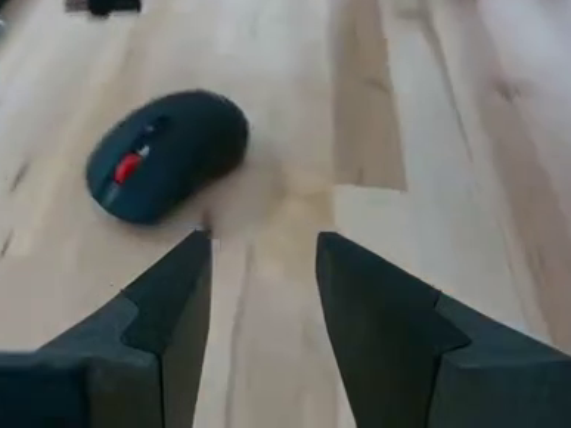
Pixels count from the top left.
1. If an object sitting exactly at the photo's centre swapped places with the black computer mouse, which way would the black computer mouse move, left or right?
right
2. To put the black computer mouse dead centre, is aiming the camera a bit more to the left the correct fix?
yes
